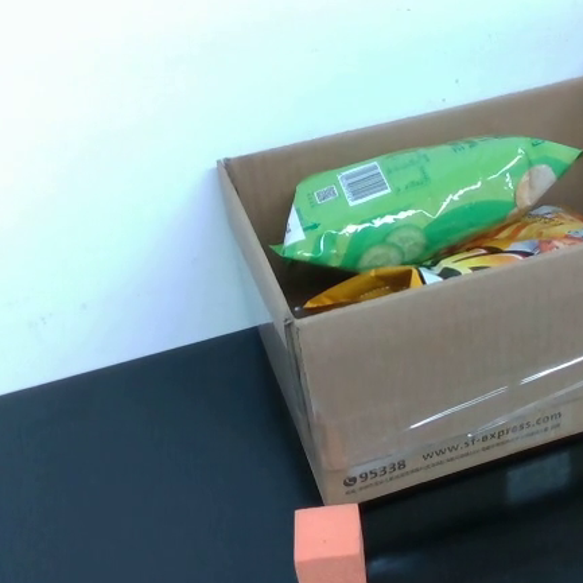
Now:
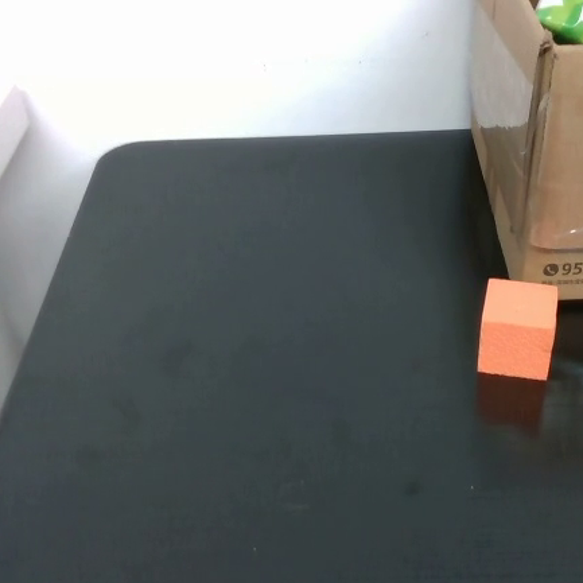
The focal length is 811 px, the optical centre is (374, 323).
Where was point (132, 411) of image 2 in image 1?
out of view
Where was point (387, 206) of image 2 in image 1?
[191, 434]
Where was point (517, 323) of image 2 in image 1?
[327, 555]
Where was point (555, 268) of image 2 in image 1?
[353, 479]
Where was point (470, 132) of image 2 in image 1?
[259, 331]
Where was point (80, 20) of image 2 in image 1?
out of view
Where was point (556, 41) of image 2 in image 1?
[308, 266]
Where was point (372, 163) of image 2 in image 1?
[170, 387]
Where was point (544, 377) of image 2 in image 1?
out of view
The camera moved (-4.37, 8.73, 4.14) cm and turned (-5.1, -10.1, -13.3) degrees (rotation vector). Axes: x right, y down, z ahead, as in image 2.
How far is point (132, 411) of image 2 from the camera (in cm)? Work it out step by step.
Same point in image 1: out of view, so can't triangulate
Depth ≈ 41.4 cm
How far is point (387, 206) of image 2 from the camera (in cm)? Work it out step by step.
Same point in image 1: (191, 434)
Lens distortion: small
With the camera's turn undone = (191, 434) rotated by (5.1, 10.1, 13.3) degrees = (325, 332)
Disparity in y = 332 - 206 = 126 px
Pixels from centre = 332 - 323 = 9 px
Depth = (focal length × move down - pixels from centre × move ahead) / disparity = (811 × 8.73 - 9 × 4.14) / 126 = (7080.03 - 37.26) / 126 = 7042.77 / 126 = 55.9 cm
